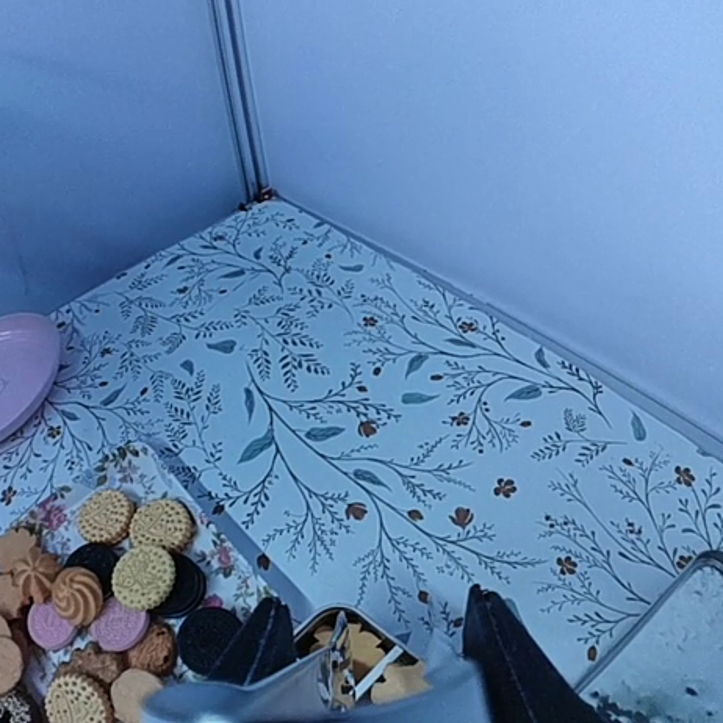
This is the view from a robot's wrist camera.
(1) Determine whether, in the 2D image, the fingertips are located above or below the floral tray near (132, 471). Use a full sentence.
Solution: In the 2D image, the fingertips are below the floral tray near (132, 471).
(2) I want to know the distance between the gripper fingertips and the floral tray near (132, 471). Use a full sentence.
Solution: The distance separating the floral tray near (132, 471) from the fingertips is 14.2 inches.
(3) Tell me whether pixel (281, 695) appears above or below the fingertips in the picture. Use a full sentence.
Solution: Pixel (281, 695) appears below the fingertips in the picture.
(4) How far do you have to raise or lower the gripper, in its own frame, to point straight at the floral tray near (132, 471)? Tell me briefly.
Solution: Move 6.8 inches down.
